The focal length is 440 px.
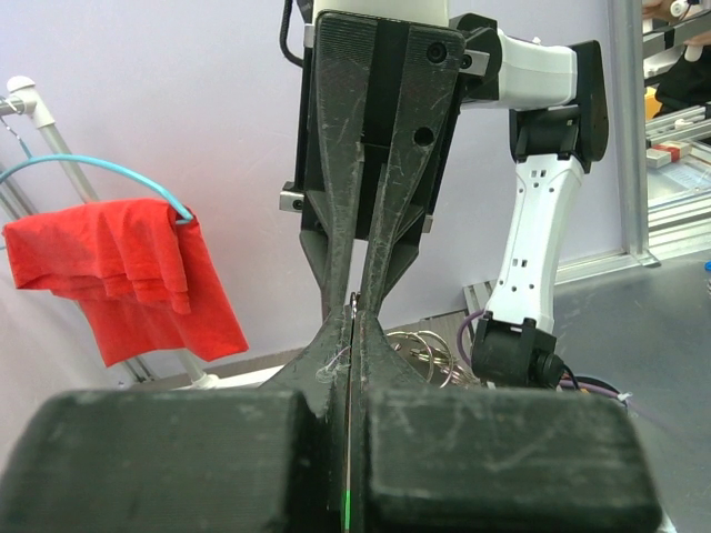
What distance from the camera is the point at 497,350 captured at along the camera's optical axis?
46.0 centimetres

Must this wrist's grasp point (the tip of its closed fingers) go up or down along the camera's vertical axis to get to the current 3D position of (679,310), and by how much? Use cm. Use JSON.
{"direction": "down", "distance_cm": 4.1}

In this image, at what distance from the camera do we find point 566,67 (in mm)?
426

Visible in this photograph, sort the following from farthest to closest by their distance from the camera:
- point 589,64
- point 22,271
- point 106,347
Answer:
point 106,347
point 22,271
point 589,64

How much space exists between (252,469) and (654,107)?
60.51 inches

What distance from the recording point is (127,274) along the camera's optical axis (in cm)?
56.7

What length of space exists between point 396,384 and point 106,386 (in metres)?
0.963

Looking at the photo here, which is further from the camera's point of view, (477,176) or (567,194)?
(477,176)

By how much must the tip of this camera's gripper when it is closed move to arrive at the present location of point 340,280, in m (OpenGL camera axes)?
(-0.003, 0.013, -0.006)

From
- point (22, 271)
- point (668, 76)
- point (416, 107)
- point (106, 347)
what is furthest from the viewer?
point (668, 76)

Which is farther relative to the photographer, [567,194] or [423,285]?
[423,285]

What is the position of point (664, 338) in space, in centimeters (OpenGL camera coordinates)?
(40.8, -9.2, -56.7)

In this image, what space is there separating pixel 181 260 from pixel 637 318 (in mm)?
633

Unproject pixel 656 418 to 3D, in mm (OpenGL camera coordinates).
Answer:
(335, -167, -479)

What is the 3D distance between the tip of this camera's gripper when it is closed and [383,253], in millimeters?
28

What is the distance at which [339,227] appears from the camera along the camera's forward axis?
163mm

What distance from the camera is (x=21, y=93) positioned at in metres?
0.541

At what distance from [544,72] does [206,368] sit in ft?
2.413

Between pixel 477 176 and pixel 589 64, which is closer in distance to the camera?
pixel 589 64

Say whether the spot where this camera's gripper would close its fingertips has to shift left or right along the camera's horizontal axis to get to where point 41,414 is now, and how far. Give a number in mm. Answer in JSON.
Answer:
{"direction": "left", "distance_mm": 23}

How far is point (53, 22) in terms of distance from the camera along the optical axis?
0.634 meters

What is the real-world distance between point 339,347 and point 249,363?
0.780 metres

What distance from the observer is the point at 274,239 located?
0.783 m

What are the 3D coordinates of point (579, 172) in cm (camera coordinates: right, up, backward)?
(24.3, 10.4, -46.9)

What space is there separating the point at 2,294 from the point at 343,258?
820 millimetres

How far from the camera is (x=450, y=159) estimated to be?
2.291ft

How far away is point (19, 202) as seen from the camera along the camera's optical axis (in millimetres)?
770
